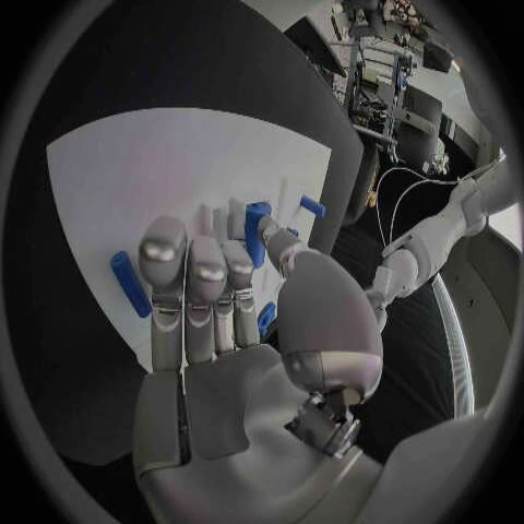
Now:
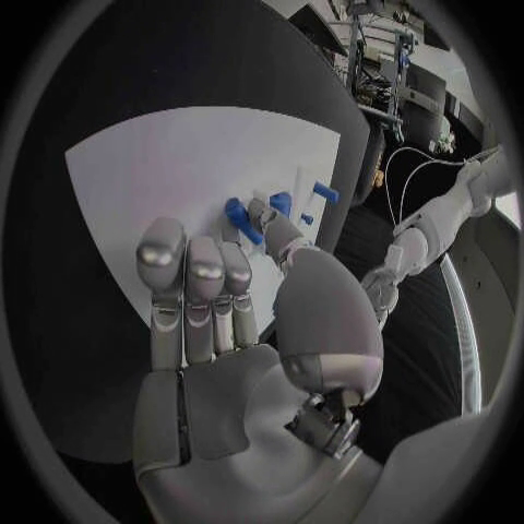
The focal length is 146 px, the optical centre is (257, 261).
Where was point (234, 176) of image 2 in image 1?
[211, 181]
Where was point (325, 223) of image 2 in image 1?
[314, 239]
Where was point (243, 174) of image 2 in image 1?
[223, 180]
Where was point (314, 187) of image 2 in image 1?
[302, 200]
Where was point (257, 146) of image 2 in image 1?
[238, 152]
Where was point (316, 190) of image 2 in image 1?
[303, 204]
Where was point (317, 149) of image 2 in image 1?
[306, 161]
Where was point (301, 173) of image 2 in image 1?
[288, 184]
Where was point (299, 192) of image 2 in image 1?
[284, 204]
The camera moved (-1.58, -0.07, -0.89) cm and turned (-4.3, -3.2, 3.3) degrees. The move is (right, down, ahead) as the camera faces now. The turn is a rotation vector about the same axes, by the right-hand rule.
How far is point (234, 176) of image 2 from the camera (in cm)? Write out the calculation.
Same point in image 1: (211, 181)
Lens distortion: too large to triangulate
Depth by eye ≈ 12.6 cm
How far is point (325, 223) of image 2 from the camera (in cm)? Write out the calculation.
Same point in image 1: (314, 239)
Lens distortion: too large to triangulate
Depth by eye ≈ 40.6 cm
